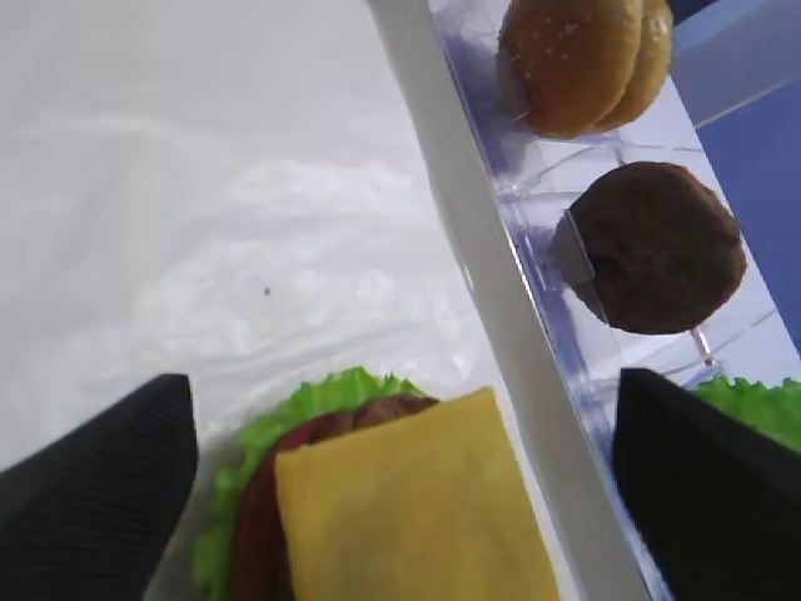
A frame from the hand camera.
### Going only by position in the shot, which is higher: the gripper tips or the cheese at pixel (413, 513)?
the gripper tips

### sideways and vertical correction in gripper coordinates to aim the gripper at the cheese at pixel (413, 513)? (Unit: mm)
right by 3, then down by 56

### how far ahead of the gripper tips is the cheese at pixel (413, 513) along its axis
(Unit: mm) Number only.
33

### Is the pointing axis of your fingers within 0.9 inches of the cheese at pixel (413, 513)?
no

